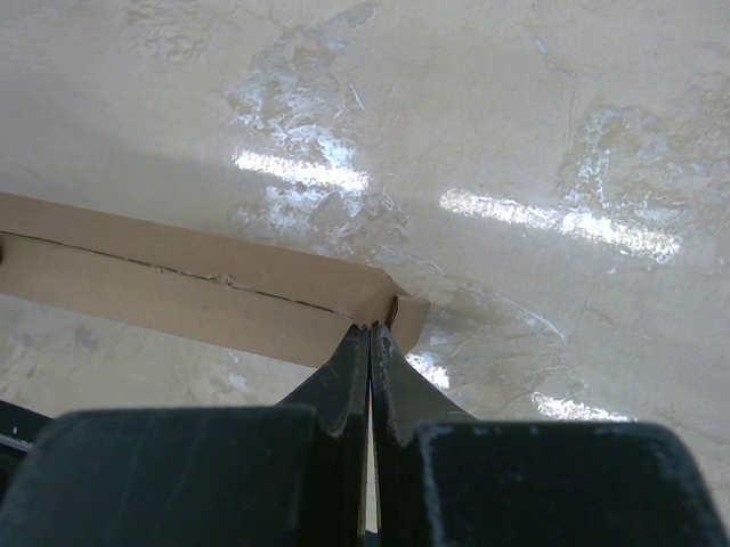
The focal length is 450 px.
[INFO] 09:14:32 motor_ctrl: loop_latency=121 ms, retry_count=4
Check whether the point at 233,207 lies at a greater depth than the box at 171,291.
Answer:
Yes
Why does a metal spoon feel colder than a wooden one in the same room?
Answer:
Metal conducts heat away from your hand faster than wood does.
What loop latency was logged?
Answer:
121 ms
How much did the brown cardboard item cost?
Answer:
Can't tell from the photo
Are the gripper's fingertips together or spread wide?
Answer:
Together at the tips
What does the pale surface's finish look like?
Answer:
Blotchy, with whitish worn patches
